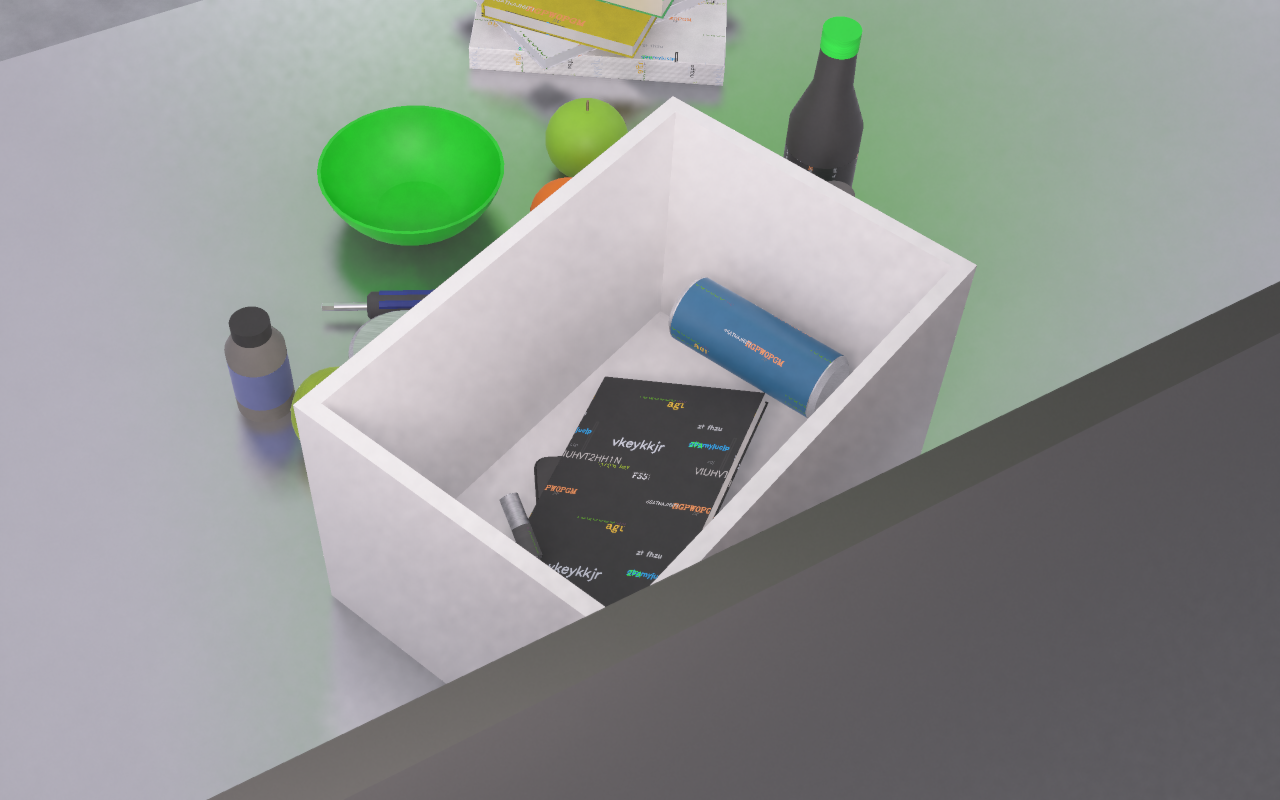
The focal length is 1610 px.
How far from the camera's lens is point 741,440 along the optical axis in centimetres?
116.8

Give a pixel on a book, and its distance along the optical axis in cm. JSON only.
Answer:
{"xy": [641, 481], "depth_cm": 117.2}

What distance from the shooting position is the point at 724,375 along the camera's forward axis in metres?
1.296

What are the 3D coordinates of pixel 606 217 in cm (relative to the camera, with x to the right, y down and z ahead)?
(-2.4, -13.3, 116.6)

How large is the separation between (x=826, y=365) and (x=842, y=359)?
1.7 centimetres

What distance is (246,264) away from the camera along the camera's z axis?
1.353 meters

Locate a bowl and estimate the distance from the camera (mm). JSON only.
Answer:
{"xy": [411, 174], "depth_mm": 1422}

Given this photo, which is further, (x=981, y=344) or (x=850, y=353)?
(x=981, y=344)

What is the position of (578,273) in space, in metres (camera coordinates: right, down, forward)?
(-0.045, -0.093, 1.177)

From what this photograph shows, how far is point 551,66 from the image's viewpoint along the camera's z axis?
1489 mm

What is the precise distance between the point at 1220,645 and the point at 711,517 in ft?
1.185

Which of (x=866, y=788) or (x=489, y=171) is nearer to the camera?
(x=866, y=788)

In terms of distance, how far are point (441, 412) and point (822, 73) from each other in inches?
15.74

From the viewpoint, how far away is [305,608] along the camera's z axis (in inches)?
45.19

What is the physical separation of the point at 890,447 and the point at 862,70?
52.5 centimetres

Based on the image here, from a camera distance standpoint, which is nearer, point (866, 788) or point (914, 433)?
point (866, 788)

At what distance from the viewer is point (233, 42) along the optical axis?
1.532m

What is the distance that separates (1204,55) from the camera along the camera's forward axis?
5.187ft

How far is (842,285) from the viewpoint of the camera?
1.166 m
